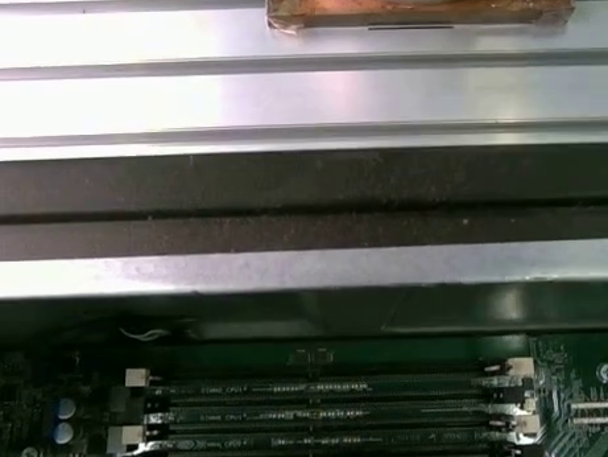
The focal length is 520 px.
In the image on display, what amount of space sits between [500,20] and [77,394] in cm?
26.7

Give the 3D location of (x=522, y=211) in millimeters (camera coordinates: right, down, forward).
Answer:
(29, -2, 66)

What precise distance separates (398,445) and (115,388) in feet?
0.37

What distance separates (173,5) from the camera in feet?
0.95

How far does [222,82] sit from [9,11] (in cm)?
12.4

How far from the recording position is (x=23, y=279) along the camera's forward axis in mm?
68

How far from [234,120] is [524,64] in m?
0.15

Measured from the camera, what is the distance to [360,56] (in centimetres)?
27.3

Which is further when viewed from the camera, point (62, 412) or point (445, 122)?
point (445, 122)

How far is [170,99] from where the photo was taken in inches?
10.72

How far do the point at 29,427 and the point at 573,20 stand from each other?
1.043 ft

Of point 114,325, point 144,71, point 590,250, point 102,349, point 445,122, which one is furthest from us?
point 144,71

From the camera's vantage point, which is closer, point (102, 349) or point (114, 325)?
point (114, 325)

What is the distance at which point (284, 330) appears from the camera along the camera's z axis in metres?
0.20

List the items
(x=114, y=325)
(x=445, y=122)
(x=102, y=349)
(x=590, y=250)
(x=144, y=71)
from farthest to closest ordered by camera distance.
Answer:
(x=144, y=71) > (x=445, y=122) > (x=102, y=349) > (x=114, y=325) > (x=590, y=250)

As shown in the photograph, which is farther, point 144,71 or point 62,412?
point 144,71

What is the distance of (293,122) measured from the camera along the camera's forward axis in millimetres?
264

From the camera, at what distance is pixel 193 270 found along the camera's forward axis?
0.07 meters

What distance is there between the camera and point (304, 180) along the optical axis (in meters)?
0.07

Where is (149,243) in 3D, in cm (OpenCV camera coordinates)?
(-2.0, 0.2, 6.9)

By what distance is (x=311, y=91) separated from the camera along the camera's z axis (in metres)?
0.27

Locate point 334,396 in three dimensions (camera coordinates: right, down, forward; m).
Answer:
(0.012, 0.066, 0.201)
